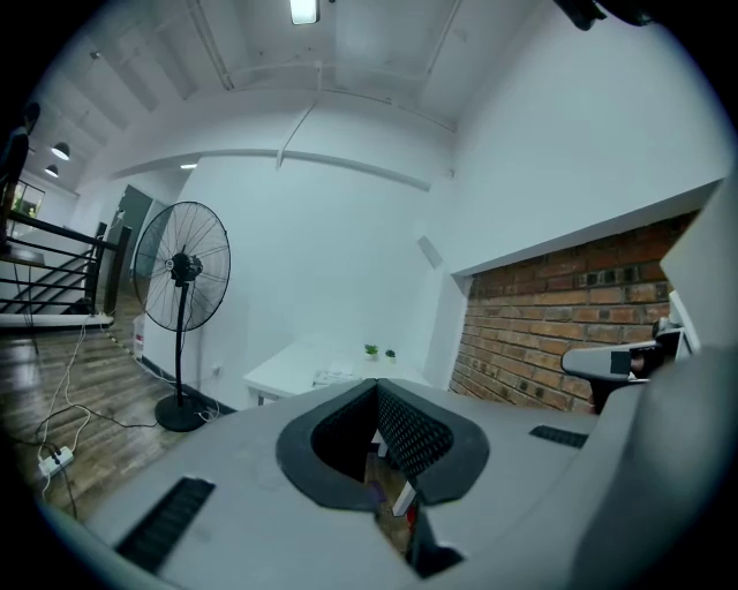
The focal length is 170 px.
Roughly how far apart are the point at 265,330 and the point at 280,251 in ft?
1.718

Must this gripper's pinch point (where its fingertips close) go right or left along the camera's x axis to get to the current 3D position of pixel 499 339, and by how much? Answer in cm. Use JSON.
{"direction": "right", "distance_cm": 58.3}

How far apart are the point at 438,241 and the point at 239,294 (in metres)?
1.358

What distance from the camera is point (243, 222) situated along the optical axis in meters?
1.033

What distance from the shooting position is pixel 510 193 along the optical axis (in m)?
0.602

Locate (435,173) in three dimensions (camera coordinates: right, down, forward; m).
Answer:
(0.501, -0.981, 1.184)

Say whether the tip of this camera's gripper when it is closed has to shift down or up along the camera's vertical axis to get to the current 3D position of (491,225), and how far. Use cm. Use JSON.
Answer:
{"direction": "up", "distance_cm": 39.8}

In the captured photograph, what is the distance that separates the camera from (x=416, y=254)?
46.41 inches

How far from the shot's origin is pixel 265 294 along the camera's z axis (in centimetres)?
103.0

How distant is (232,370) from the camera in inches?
37.65

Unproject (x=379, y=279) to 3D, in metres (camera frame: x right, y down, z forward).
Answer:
(0.048, -0.106, 1.133)

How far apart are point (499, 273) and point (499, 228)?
0.246m

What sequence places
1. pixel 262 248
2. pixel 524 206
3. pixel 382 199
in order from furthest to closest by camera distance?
pixel 382 199 > pixel 262 248 > pixel 524 206

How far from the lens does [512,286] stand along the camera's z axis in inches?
27.20

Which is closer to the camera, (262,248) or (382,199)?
(262,248)

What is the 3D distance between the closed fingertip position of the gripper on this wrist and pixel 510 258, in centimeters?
80.8

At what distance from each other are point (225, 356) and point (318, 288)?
828 millimetres

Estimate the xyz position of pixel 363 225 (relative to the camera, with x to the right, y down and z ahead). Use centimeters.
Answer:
(-6.0, -48.3, 114.3)

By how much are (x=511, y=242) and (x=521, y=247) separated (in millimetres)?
65

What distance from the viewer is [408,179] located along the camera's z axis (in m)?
1.170

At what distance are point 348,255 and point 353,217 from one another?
27.9 centimetres

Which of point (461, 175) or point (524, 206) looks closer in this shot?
point (524, 206)

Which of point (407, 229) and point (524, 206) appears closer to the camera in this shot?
point (524, 206)

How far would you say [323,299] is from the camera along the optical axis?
1.078 meters

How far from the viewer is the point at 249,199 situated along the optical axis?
1046mm

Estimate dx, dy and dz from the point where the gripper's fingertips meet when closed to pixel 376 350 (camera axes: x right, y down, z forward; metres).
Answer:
(0.016, 0.286, 0.930)

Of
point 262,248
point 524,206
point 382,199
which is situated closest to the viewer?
point 524,206
